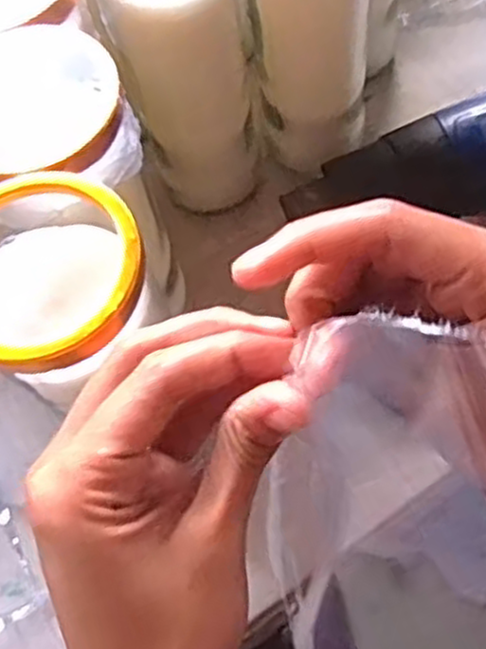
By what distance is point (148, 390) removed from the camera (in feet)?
0.702

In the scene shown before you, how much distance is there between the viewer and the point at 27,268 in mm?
289

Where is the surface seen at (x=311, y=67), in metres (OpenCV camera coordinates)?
(0.039, -0.147, 0.415)

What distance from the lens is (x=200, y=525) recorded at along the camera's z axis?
0.217 m

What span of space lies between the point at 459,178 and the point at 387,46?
154mm

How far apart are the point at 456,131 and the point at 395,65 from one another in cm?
14.1

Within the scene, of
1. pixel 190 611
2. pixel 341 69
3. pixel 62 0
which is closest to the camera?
pixel 190 611

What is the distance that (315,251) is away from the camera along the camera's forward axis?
0.681 feet

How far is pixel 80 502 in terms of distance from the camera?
0.208 m

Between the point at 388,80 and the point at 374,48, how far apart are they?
0.99 inches

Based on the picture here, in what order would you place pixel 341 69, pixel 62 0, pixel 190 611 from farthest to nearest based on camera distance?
pixel 341 69, pixel 62 0, pixel 190 611

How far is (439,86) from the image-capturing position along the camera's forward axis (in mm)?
526

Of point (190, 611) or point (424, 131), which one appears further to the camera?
point (424, 131)

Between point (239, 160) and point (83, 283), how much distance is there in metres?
0.212

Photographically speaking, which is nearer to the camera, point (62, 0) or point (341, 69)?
point (62, 0)

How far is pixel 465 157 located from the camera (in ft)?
1.389

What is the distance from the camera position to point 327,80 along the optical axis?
1.399 ft

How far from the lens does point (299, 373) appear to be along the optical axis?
0.202m

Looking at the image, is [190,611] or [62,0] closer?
[190,611]

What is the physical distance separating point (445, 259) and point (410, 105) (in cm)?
35.0

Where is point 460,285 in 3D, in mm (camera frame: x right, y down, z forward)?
(62, -11, 209)

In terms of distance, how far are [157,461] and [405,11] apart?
0.451m

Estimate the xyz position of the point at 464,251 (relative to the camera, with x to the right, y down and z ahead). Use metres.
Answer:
(0.062, -0.020, 0.204)
